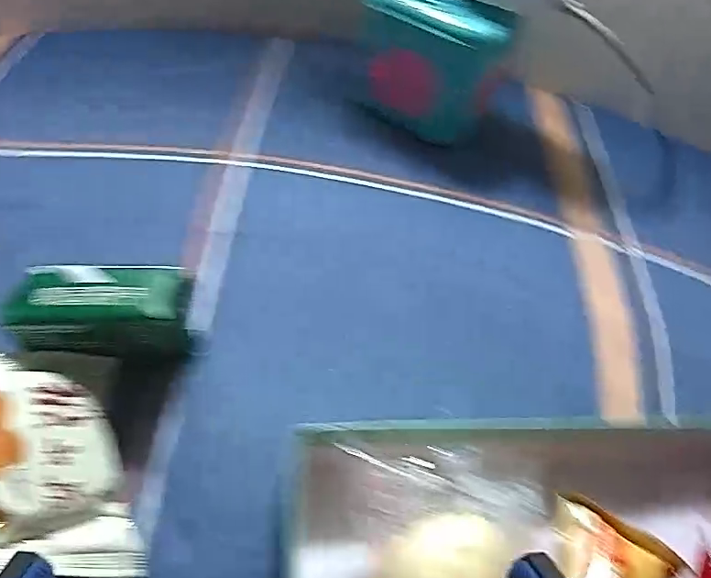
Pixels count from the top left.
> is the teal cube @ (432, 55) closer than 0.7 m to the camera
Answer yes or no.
yes
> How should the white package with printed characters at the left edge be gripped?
Gently, to avoid crushing it.
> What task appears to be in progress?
Possibly sorting or packing packaged goods.
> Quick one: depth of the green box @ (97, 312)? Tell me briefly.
0.185 m or so.
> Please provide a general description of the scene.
The image shows a blue checked cloth with white and orange lines, on which several packaged items rest. An open container holding wrapped goods occupies the lower right, while a green package and a white printed package lie on the left and a teal item stands near the top. The view is somewhat blurred, which suggests that the camera was moving.
